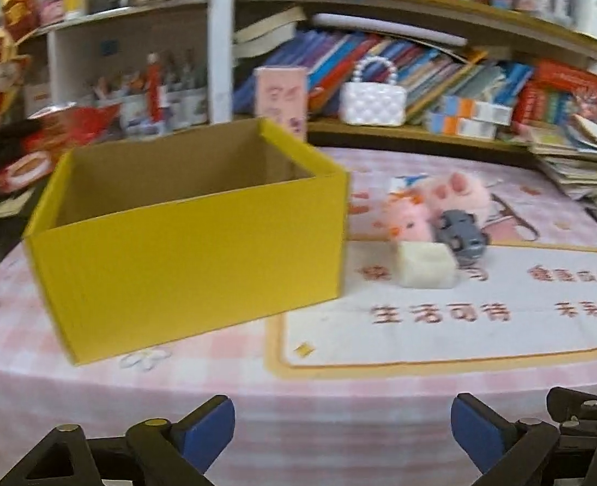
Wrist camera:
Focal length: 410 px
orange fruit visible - No
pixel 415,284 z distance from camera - 37 centimeters
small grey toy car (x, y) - 462,234
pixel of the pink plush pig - 404,218
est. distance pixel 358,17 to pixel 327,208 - 58 centimeters
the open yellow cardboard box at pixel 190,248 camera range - 28 centimeters
